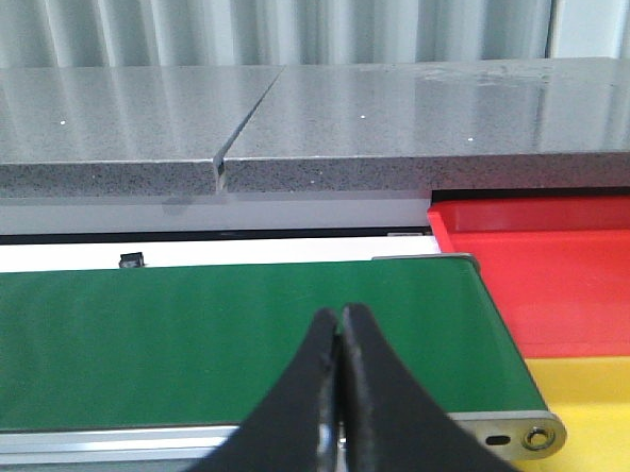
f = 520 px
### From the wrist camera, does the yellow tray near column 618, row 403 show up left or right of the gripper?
right

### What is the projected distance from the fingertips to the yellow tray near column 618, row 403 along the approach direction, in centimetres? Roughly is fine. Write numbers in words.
eighteen centimetres

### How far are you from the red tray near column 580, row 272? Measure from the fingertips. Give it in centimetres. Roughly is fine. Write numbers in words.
forty-four centimetres

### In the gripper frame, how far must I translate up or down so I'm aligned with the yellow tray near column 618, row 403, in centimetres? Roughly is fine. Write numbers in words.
down: seventeen centimetres

